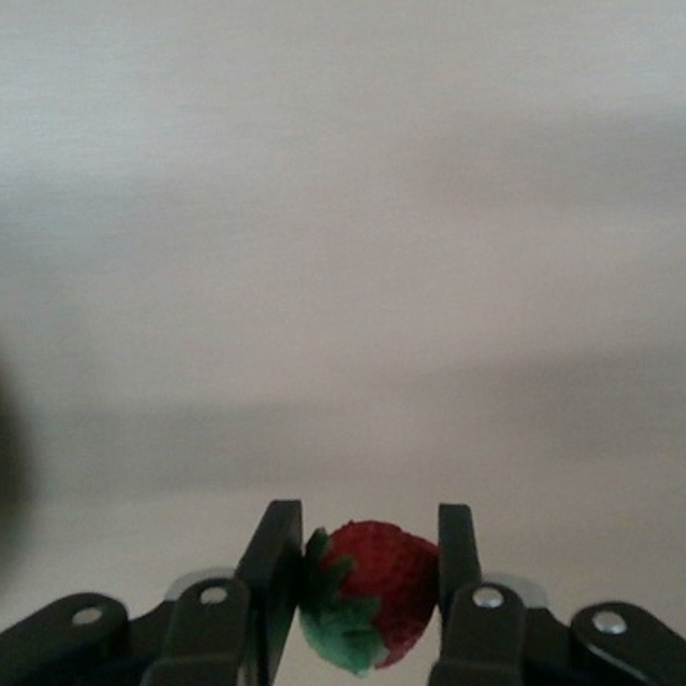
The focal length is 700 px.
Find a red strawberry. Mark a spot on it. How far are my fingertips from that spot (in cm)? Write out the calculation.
Where the fingertips would meet: pixel (367, 569), depth ≈ 16.4 cm
Red strawberry: pixel (372, 586), depth ≈ 13.4 cm
Forward = object depth − fingertip depth = 13.4 − 16.4 = -3.0 cm
Right of the fingertips ≈ 0.3 cm
Down from the fingertips ≈ -0.8 cm
Total distance = √(forward² + right² + down²) = √((-3.0)² + 0.3² + (-0.8)²) = 3.1 cm
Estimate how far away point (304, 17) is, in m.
0.223
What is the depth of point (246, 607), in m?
0.114
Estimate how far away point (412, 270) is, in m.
0.242
